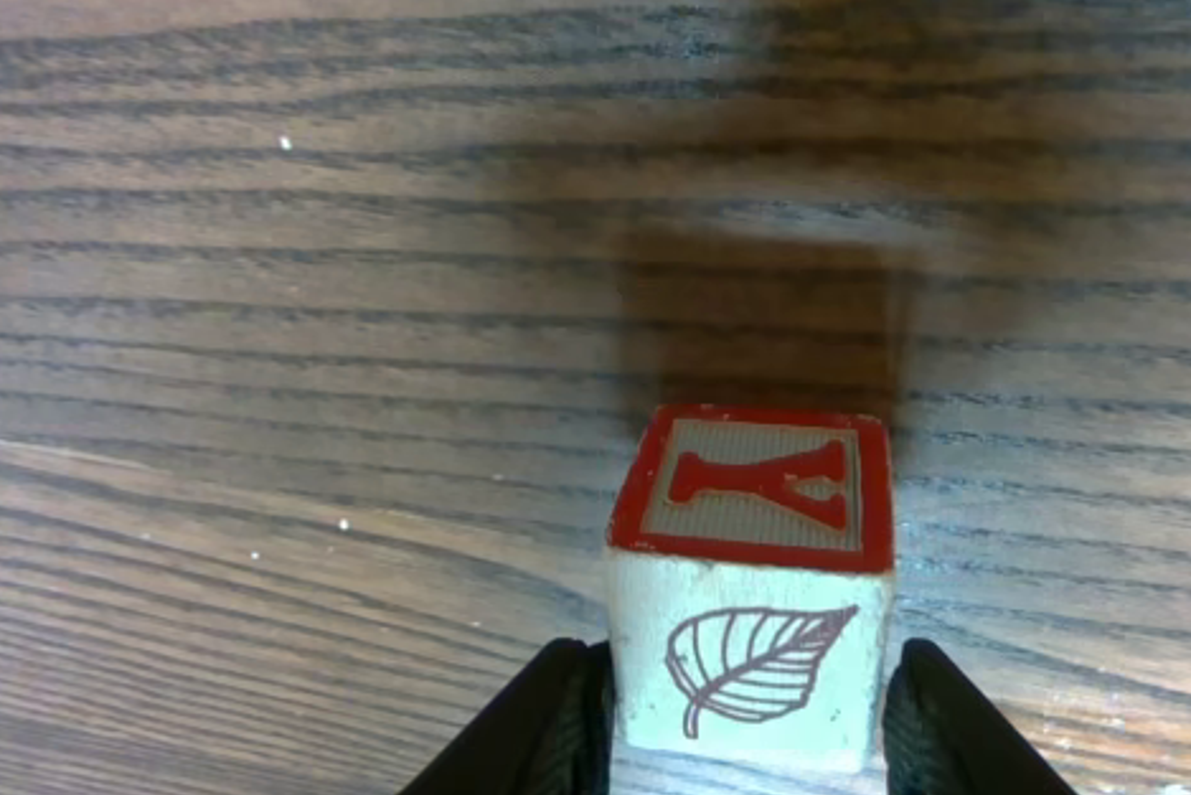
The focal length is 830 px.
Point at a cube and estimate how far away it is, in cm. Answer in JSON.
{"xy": [750, 542], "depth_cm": 8.5}
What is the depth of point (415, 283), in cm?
10.5
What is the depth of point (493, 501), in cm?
12.1
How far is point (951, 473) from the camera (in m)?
0.108
